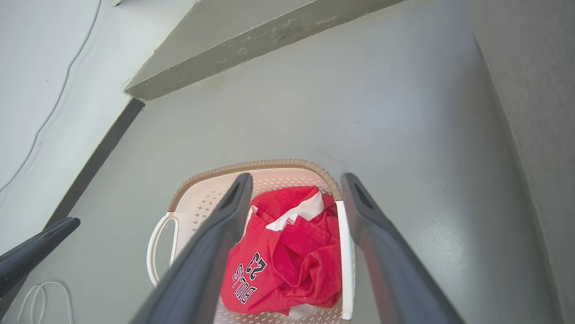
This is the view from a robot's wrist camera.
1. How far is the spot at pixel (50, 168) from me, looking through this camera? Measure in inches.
28.9 in
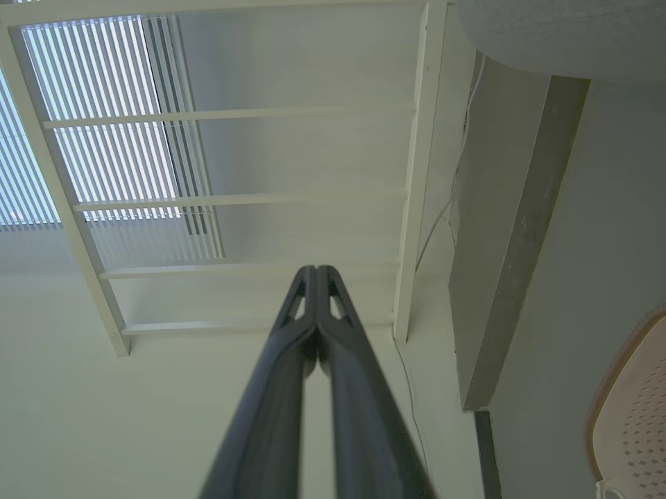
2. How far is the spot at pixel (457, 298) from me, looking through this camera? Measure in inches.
38.7 in
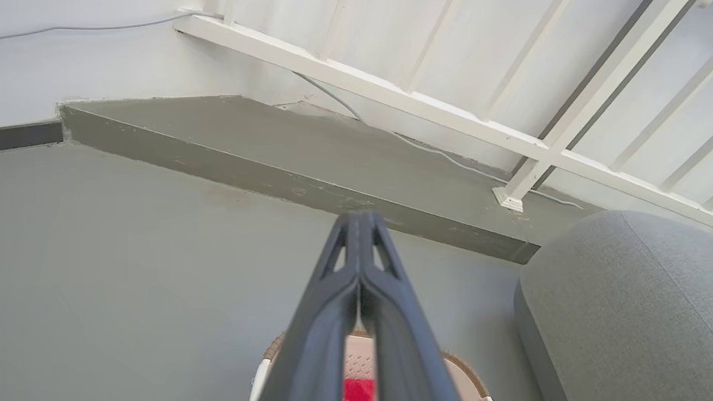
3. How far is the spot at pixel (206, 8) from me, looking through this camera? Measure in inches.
26.3 in
